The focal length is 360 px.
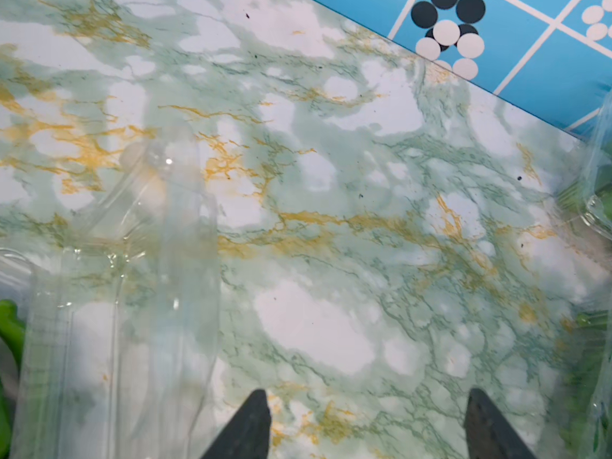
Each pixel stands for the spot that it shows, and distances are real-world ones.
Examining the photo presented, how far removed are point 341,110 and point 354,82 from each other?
3.2cm

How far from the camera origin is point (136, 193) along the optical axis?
261 mm

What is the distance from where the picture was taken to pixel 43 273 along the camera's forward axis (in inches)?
9.53

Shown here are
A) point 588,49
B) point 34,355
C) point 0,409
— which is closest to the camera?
point 0,409

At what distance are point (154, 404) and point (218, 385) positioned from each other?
3.5 cm

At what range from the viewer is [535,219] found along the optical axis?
29.2 centimetres

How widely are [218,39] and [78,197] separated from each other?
0.512ft

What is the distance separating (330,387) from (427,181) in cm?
16.6

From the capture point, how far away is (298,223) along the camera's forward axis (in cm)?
26.8

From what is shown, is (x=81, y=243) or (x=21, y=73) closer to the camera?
(x=81, y=243)

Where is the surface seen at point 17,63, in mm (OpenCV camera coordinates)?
(-200, -110, 278)

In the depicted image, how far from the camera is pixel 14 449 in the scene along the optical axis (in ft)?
0.714

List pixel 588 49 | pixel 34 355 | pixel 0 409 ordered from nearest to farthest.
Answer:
pixel 0 409, pixel 34 355, pixel 588 49

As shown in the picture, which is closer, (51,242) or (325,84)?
(51,242)

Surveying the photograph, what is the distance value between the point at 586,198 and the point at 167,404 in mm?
308

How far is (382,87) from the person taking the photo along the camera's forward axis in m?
0.312

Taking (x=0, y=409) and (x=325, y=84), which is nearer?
(x=0, y=409)

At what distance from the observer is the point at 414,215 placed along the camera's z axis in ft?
0.918

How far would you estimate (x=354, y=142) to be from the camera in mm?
292

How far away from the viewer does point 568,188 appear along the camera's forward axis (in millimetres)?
292

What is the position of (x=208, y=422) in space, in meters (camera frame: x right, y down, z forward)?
(-0.055, 0.105, 0.228)

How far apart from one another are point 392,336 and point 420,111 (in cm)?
18.5

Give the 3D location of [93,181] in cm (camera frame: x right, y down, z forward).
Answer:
(-13.8, -3.1, 26.0)
